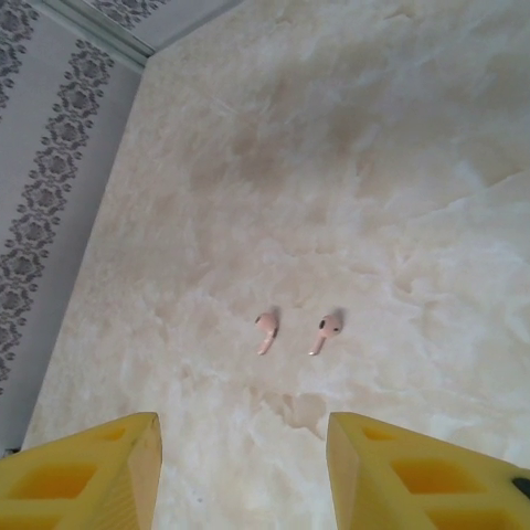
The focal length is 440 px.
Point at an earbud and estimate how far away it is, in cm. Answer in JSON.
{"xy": [267, 322], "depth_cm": 33.6}
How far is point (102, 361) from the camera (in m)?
0.549
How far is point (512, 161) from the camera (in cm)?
24.1
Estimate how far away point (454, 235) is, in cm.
25.5
